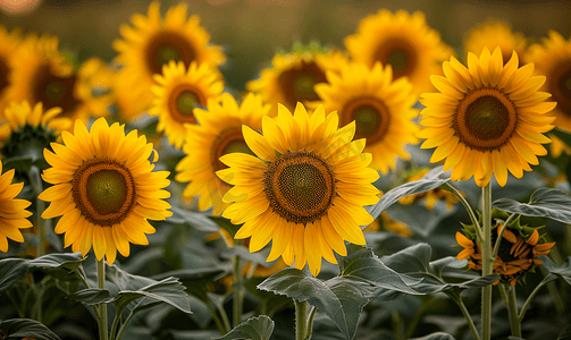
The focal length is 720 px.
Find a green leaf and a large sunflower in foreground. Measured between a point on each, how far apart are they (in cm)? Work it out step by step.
Green leaf: at (410, 189), depth ≈ 86.7 cm
Large sunflower in foreground: at (301, 187), depth ≈ 81.2 cm
Difference in the image plane ≈ 13.3 cm
Depth difference = 86.7 - 81.2 = 5.5 cm
Distance = sqrt(difference in the image plane^2 + depth difference^2) = sqrt(13.3^2 + 5.5^2) = 14.4 cm
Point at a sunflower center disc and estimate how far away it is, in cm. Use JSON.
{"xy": [300, 186], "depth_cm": 81.1}
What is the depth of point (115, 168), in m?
0.851
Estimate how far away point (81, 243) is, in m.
0.846
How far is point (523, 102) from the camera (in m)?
0.848
